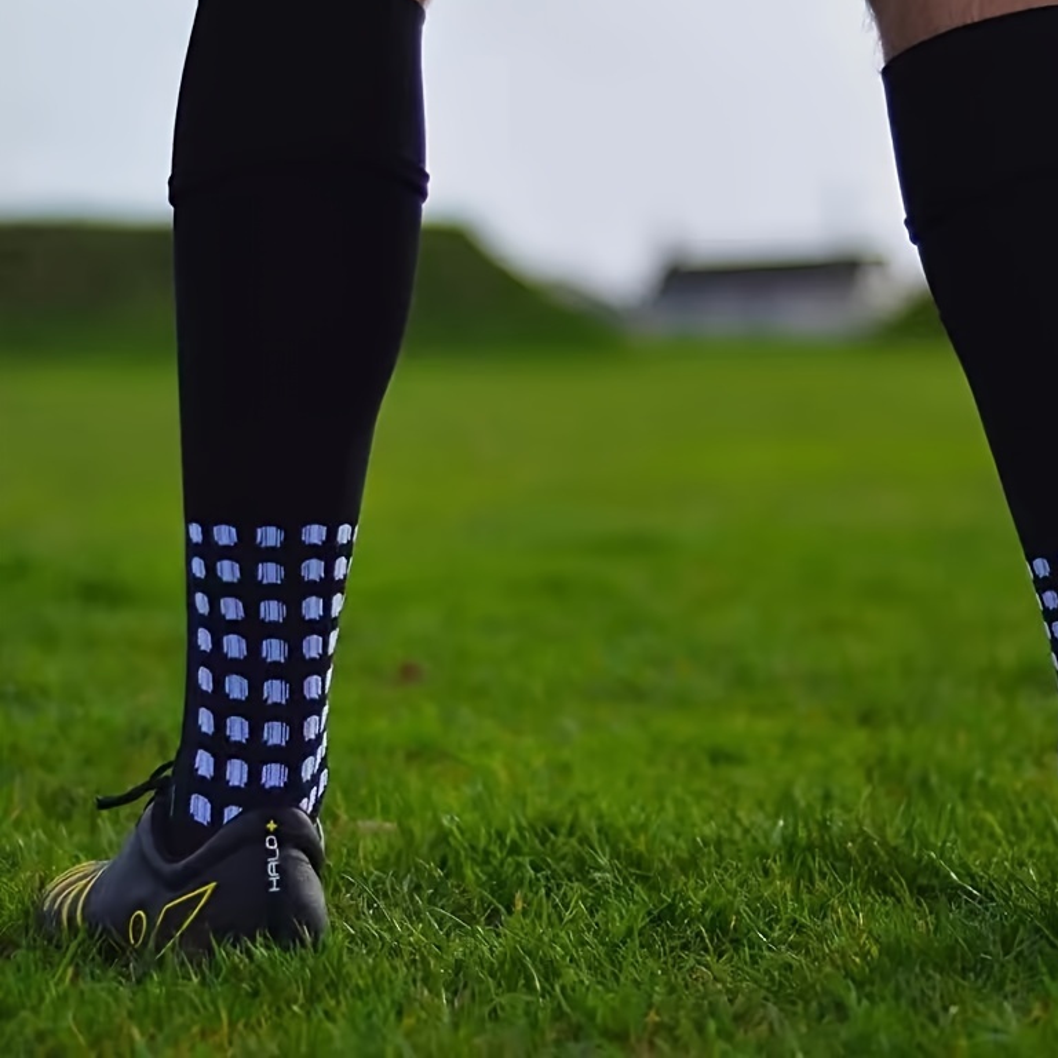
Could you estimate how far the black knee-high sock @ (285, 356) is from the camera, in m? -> Approx. 1.132 m.
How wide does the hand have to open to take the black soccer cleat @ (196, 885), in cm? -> Approx. 8.2 cm.
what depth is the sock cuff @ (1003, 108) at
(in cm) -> Approx. 113.3 cm.
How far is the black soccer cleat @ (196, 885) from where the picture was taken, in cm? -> Approx. 112.2 cm.
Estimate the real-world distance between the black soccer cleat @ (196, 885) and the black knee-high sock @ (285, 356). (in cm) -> Approx. 22.9 cm.
